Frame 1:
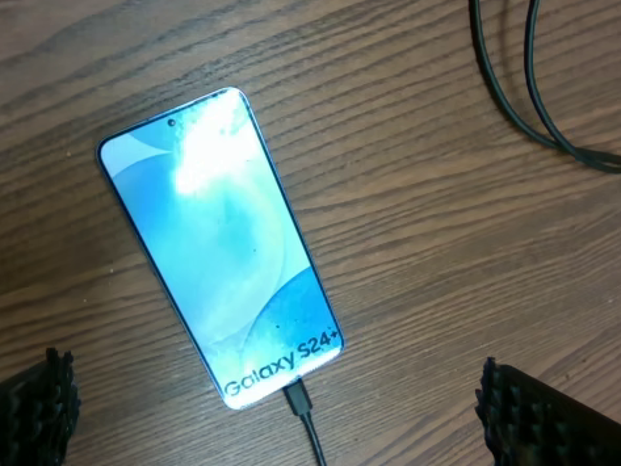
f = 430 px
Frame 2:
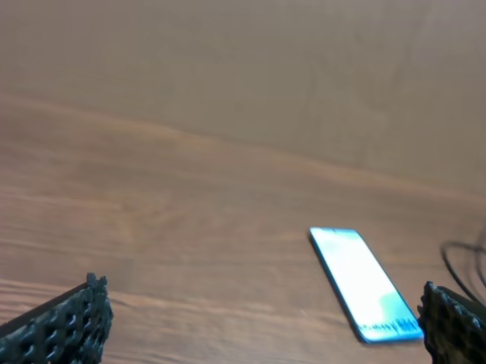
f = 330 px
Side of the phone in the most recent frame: right.
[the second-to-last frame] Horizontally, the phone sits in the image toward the left.
